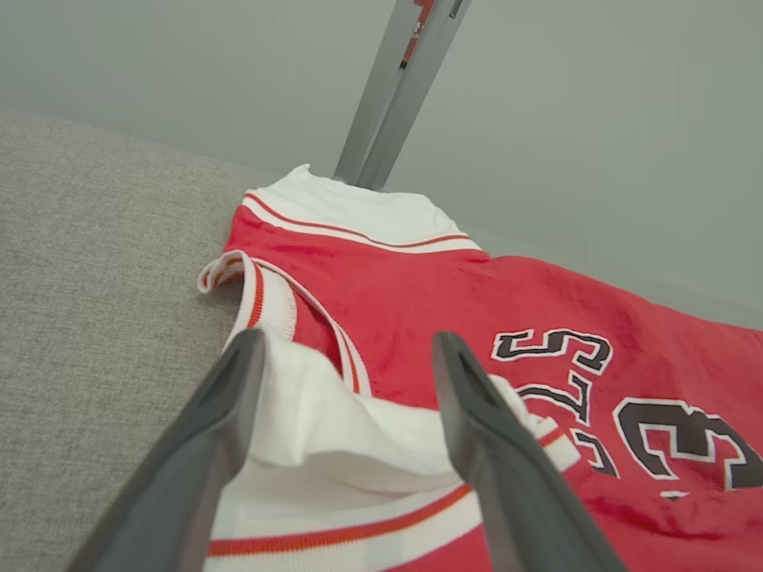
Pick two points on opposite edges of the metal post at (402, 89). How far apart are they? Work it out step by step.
Real size ≈ 7.6 cm
Edge pixels: (370, 74), (424, 99)
Size in pixels = sqrt((424 - 370)^2 + (99 - 74)^2) = 60 px
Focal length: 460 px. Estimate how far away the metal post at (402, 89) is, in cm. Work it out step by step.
Distance from the camera = focal length * real size / size in pixels = 460 * 7.6 / 60 = 58.3 cm
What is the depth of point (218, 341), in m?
0.184
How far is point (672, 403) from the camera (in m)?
0.224
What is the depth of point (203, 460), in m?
0.072
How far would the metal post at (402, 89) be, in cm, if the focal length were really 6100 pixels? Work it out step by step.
Distance from the camera = focal length * real size / size in pixels = 6100 * 7.6 / 60 = 772.7 cm
